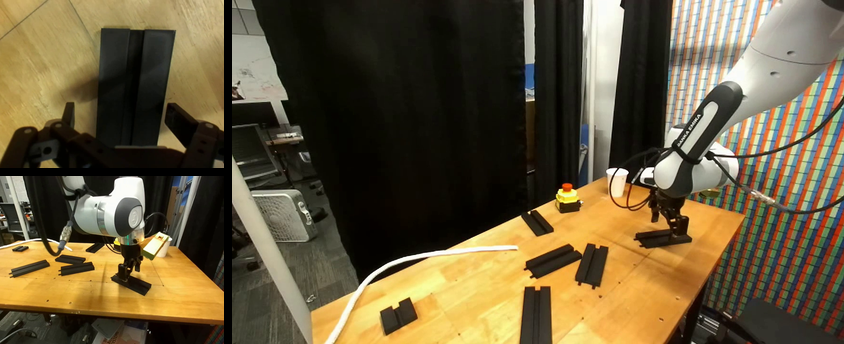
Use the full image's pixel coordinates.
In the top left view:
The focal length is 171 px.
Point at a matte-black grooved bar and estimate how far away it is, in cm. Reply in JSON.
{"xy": [113, 70], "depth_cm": 15.0}
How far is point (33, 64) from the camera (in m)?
0.183
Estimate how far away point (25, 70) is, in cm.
18.7
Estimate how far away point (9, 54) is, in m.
0.184
